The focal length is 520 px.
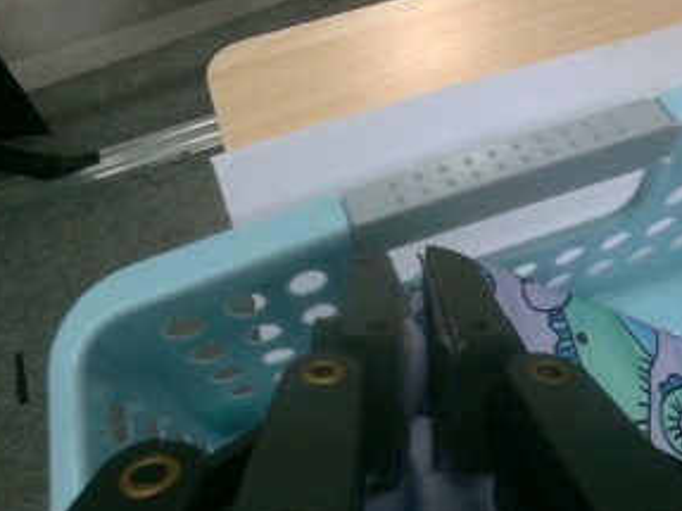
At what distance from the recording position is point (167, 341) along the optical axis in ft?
0.40

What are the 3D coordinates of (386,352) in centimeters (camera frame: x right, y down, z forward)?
(0.7, 1.5, 7.8)

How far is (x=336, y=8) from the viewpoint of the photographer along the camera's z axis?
1.30m

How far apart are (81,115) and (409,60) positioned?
3.673 feet

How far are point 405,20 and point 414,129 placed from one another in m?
0.10

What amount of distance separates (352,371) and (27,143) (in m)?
1.20

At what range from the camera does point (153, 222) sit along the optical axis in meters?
1.01

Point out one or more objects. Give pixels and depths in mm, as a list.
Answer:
- perforated turquoise plastic basket [210, 295]: 113 mm

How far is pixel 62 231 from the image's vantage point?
1.02 metres

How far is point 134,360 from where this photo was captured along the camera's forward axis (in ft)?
0.39

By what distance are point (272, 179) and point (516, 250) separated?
0.12 metres

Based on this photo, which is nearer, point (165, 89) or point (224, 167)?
point (224, 167)

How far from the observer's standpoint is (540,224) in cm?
19.4

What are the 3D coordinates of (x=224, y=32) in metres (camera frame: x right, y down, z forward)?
(-0.287, -0.553, 1.286)

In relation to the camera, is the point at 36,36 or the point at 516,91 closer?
the point at 516,91

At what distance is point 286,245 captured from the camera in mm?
111

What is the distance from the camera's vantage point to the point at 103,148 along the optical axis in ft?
3.67

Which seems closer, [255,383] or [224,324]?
[224,324]
